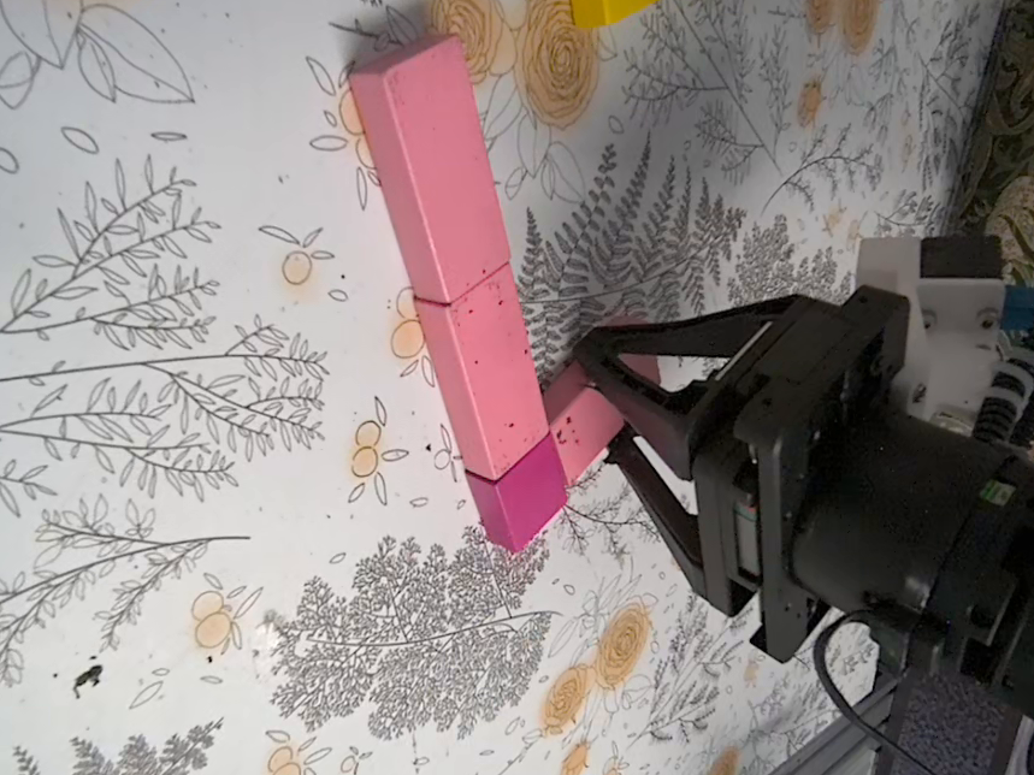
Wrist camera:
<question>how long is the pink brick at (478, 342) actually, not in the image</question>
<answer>5.7 centimeters end to end.</answer>
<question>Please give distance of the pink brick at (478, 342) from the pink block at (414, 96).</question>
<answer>Just about 6.7 centimeters.</answer>
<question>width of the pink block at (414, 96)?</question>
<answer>Best guess: 3.1 centimeters.</answer>
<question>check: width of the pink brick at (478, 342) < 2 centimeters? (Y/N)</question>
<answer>N</answer>
